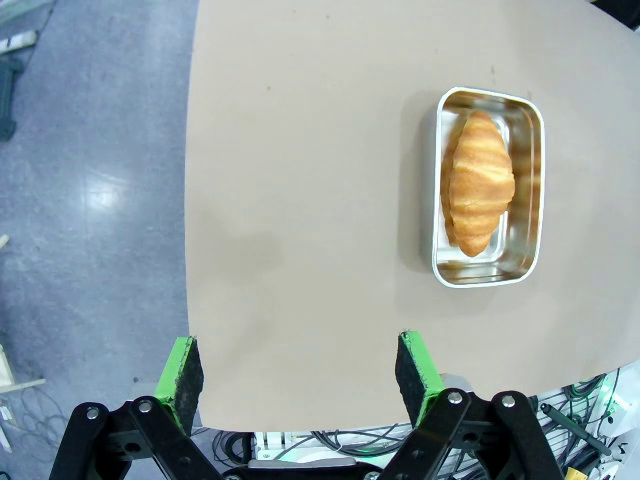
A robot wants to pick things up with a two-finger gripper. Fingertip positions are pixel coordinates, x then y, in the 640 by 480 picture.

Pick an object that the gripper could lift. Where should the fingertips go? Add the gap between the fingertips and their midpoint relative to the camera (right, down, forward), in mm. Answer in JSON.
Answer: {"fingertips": [[463, 83], [466, 110]], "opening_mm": 29, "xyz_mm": [149, -152, 332]}

